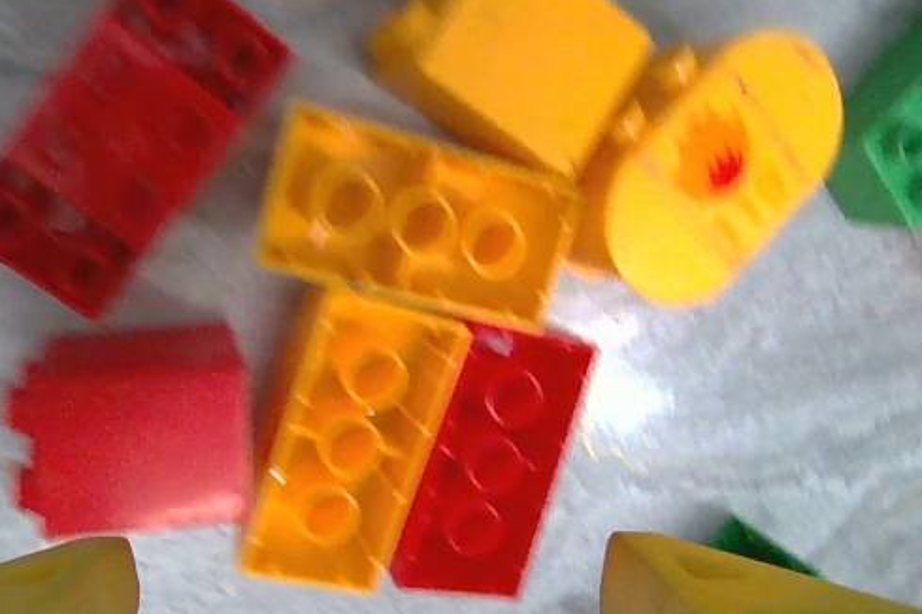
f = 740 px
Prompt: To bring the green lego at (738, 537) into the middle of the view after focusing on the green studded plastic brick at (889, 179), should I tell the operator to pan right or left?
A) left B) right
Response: A)

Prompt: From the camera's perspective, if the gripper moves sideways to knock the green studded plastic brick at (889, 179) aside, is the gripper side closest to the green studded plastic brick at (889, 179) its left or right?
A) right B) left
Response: A)

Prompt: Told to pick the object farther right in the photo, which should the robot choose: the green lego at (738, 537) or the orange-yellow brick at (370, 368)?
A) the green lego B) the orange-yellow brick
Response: A)

